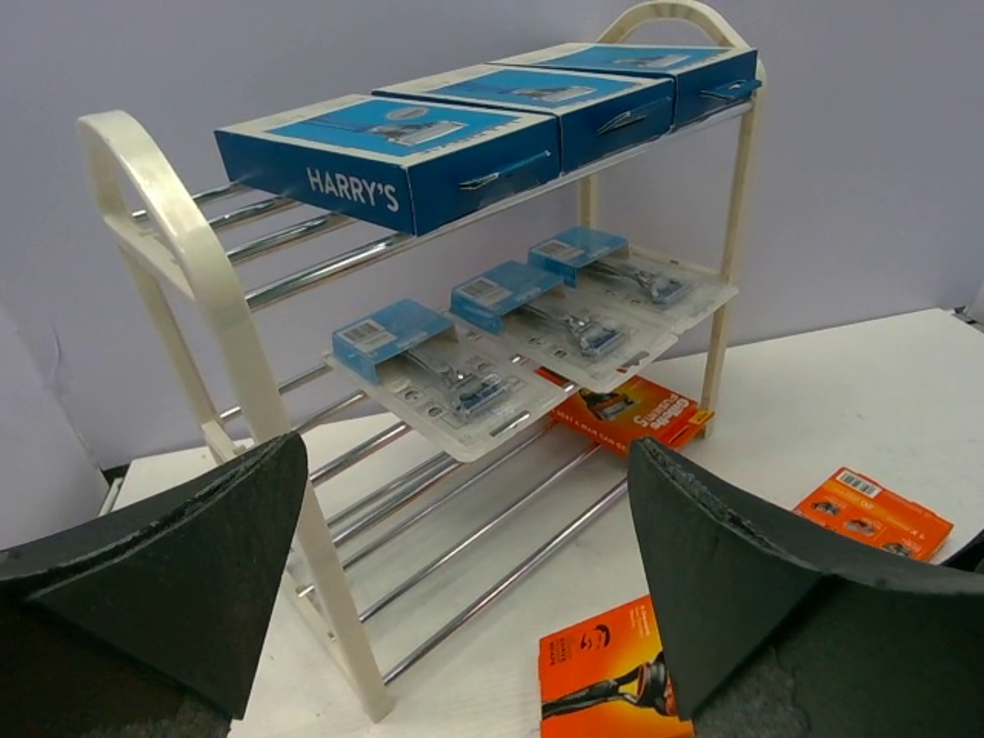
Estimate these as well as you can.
Quick one: fingertip distance to the blue box seen at <408, 168>? [inches] Roughly is fine.

7 in

